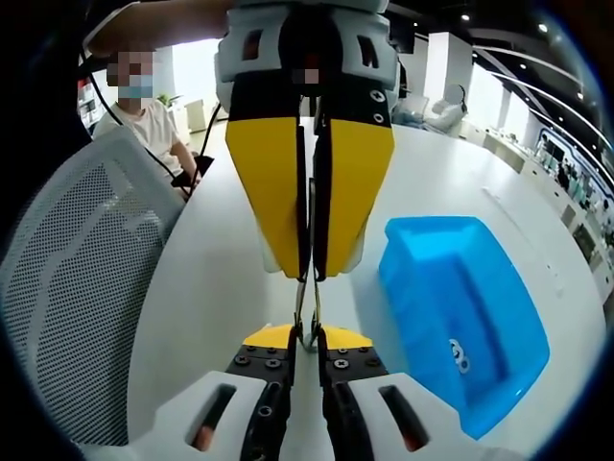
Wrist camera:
Comparing how far the surface at (466,131) and the blue container @ (480,279) are from the camera, the farther is the surface at (466,131).
Relative to the camera, the surface at (287,306) sits at a depth of 15.0 centimetres.
From the viewpoint of this photo, the surface at (193,306) is 14.3 centimetres away.
